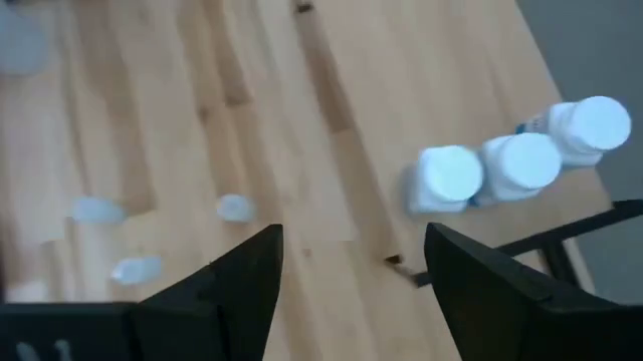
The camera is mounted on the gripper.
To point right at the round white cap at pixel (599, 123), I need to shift 0.181 m to the right and 0.015 m up.
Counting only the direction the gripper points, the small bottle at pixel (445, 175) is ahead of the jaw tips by 0.115 m.
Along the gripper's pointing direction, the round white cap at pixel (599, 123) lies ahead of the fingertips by 0.131 m.
